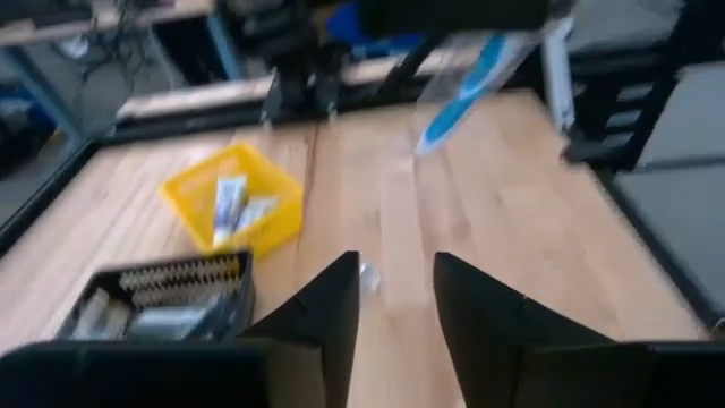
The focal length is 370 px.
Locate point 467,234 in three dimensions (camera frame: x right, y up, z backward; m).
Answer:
(0.103, -0.027, -0.373)

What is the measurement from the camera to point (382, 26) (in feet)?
0.519

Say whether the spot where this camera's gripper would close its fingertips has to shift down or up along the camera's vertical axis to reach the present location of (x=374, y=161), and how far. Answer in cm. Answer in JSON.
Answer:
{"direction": "up", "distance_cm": 7.9}

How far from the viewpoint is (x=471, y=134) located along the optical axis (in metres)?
0.497

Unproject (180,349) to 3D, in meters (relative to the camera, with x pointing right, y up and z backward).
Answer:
(-0.018, -0.014, -0.036)

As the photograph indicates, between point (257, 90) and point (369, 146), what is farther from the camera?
point (257, 90)

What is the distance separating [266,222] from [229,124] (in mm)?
304

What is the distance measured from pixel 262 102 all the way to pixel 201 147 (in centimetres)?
12.9

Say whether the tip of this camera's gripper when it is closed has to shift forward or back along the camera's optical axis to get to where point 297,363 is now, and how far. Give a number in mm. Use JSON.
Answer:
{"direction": "back", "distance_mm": 63}

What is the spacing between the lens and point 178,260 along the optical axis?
0.333m

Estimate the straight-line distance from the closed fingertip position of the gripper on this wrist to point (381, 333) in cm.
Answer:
21.7

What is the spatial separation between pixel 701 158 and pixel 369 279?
5.961 ft

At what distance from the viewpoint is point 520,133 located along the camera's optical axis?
1.585 ft

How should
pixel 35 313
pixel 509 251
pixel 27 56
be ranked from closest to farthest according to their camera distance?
pixel 509 251, pixel 35 313, pixel 27 56

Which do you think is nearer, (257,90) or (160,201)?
(160,201)

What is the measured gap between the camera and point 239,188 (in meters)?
0.443

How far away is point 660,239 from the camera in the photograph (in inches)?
13.22

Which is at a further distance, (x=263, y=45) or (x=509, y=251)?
(x=263, y=45)

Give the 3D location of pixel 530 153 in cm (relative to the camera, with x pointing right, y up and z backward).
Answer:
(20.4, 6.6, -45.2)

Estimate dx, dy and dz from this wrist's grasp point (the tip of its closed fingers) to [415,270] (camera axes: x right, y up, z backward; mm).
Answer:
(37, -41, -241)

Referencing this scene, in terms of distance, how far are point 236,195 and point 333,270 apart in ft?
1.220

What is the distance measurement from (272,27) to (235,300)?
352 mm

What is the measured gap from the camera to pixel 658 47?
0.547 meters

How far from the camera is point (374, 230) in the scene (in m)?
0.395

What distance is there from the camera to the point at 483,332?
7.3cm

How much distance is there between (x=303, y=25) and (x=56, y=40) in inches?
71.50

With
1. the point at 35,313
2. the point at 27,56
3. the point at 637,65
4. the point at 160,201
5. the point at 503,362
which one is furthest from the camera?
the point at 27,56
